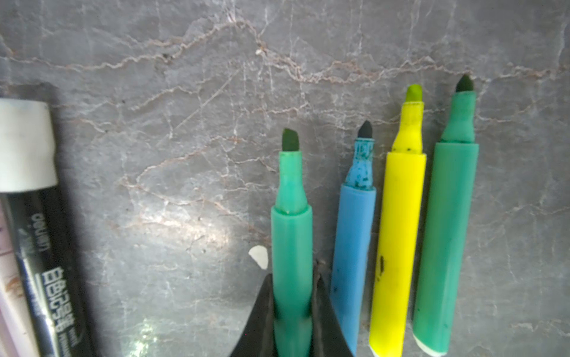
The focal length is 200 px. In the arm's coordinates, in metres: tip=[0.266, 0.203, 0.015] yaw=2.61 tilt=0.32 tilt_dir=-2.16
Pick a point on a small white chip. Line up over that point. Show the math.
Small white chip: pixel (259, 256)
Where the gripper would land: (289, 287)
Offset right in the image ≈ -0.016 m
Offset up in the image ≈ 0.011 m
Image right, in the arm's axes = (cos(yaw), sin(yaw)) = (cos(2.61), sin(2.61)) = (-0.862, 0.507)
Image up, in the arm's axes = (-sin(yaw), cos(yaw)) = (-0.507, -0.862)
Move = offset right × image right + offset up × image up = -0.016 × (-0.862, 0.507) + 0.011 × (-0.507, -0.862) = (0.008, -0.018) m
New position = tip + move = (0.266, 0.203) + (0.008, -0.018) = (0.274, 0.185) m
Length of the move = √(0.008² + (-0.018)²) = 0.01970 m
Lined up to begin with (within 0.02 m)? 0.01970 < 0.02, so yes
